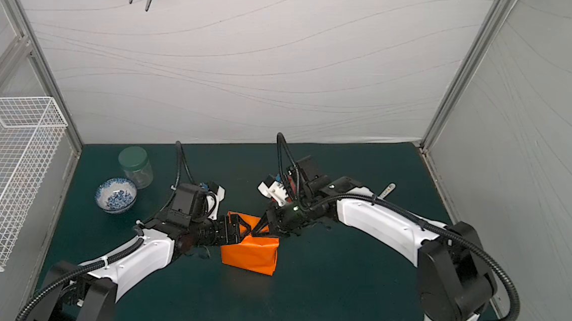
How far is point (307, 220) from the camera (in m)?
0.770
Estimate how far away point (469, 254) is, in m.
0.511
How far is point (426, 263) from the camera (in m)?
0.495
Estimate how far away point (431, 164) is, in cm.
126.5
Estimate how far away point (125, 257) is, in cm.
54.8
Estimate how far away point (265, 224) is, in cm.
83.7
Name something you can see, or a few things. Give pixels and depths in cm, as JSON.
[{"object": "green lidded glass jar", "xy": [134, 161], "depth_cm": 105.6}, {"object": "blue white ceramic bowl", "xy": [116, 195], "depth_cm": 109.4}]
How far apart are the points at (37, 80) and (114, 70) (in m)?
0.219
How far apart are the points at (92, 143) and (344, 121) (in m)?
0.847
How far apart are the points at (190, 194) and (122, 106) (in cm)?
58.4
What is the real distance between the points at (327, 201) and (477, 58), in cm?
71.8
